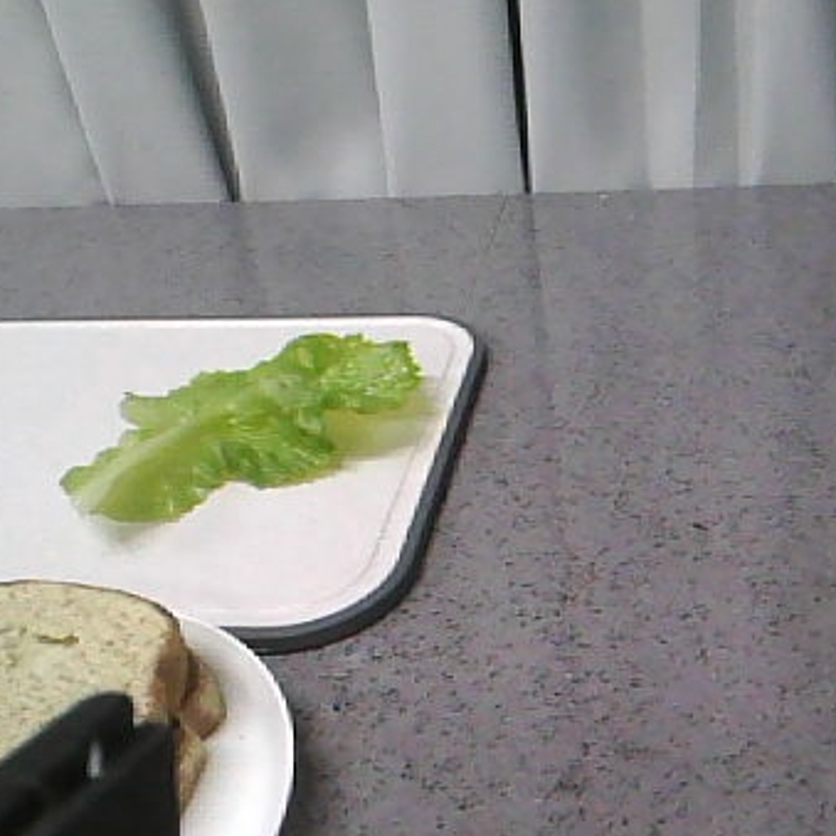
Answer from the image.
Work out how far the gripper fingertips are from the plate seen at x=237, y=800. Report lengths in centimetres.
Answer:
Right now, the plate seen at x=237, y=800 is 26.4 cm from the gripper tips.
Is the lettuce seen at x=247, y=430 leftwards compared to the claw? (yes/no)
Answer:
yes
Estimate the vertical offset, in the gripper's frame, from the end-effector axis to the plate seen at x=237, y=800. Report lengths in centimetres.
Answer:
The up/down move of the end effector in its own frame that lines it up with the plate seen at x=237, y=800 is 15.1 cm down.
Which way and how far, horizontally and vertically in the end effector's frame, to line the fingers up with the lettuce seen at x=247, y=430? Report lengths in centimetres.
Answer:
The alignment correction needed for the lettuce seen at x=247, y=430 in gripper coordinates is 13.2 cm left and 10.5 cm down.
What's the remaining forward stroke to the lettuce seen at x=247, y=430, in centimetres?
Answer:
The approach-axis offset between the TCP and the lettuce seen at x=247, y=430 is 38.0 cm.
